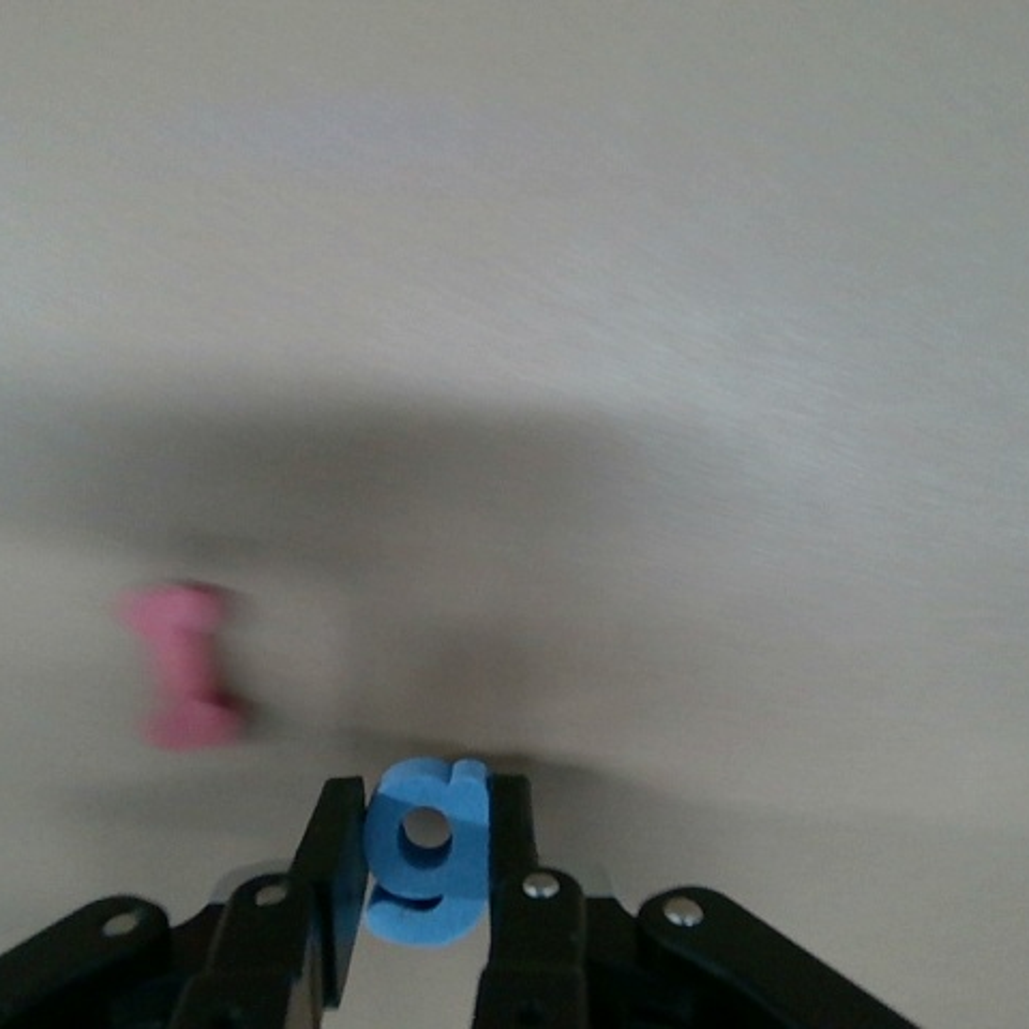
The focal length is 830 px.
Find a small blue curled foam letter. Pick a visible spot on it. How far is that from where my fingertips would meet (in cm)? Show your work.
Where the fingertips would meet: pixel (426, 820), depth: about 16.4 cm
Small blue curled foam letter: pixel (429, 895), depth: about 14.6 cm
Forward = object depth - fingertip depth = 14.6 - 16.4 = -1.8 cm
Right of the fingertips: about 0.2 cm
Down from the fingertips: about 0.7 cm
Distance = sqrt(forward^2 + right^2 + down^2) = sqrt((-1.8)^2 + 0.2^2 + 0.7^2) = 1.9 cm
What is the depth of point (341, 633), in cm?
15.7
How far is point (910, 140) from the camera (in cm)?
14.6
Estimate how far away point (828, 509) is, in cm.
15.2
